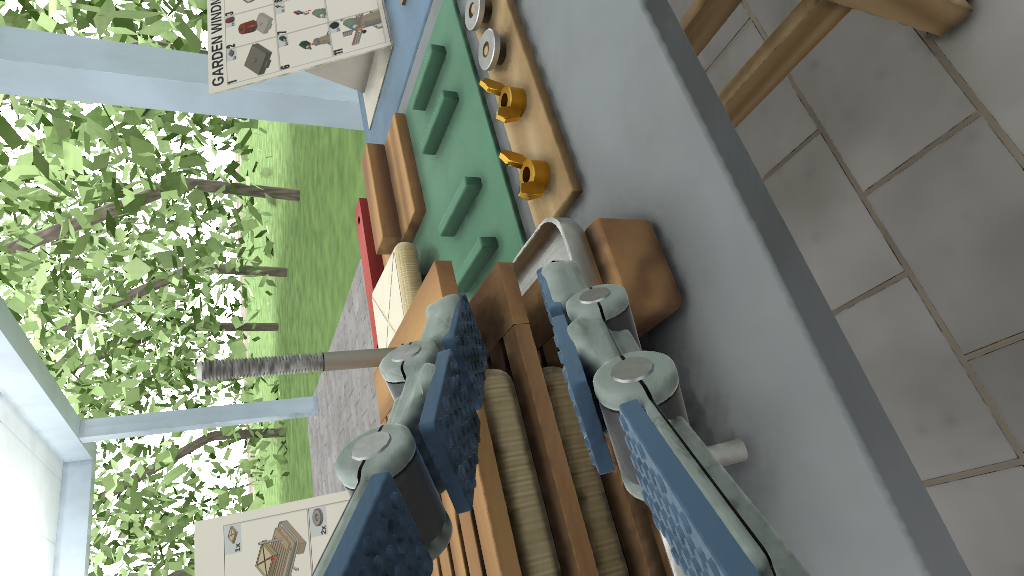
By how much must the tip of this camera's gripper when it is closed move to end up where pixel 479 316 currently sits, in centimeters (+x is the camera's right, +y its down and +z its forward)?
(-2.1, 0.2, 19.0)

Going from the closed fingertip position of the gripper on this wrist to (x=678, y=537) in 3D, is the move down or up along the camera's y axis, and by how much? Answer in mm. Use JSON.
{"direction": "down", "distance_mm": 21}

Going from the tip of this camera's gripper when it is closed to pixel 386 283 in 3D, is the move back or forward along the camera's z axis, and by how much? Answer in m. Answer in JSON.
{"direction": "forward", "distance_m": 0.549}

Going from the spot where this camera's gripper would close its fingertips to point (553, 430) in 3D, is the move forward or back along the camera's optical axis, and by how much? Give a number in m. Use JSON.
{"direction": "forward", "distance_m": 0.125}

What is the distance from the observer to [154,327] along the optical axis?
873.3 centimetres

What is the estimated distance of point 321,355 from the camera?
35.1 cm

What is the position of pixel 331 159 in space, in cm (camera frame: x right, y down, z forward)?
(-170.5, -121.4, 546.4)

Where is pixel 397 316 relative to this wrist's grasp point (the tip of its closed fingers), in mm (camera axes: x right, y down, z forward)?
(-134, 18, 508)

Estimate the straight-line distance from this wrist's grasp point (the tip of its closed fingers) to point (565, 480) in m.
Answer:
0.141

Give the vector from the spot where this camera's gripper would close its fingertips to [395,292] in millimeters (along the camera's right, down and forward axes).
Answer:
(-138, -10, 513)

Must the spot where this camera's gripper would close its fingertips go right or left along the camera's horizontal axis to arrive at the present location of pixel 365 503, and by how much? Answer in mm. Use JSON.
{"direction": "left", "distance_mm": 26}

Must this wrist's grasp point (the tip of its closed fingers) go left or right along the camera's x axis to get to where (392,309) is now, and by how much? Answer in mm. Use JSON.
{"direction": "left", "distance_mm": 144}

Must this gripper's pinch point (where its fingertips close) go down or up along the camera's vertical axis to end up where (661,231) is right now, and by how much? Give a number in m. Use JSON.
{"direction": "up", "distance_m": 0.049}

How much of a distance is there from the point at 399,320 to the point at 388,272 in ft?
0.236

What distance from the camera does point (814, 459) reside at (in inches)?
10.28

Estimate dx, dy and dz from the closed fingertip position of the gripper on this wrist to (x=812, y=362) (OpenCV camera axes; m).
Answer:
(0.135, 0.018, 0.091)

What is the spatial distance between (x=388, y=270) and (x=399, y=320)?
0.074 m

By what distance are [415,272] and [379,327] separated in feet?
0.404

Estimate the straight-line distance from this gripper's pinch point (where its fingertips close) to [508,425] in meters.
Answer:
0.138

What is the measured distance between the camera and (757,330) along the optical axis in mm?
287
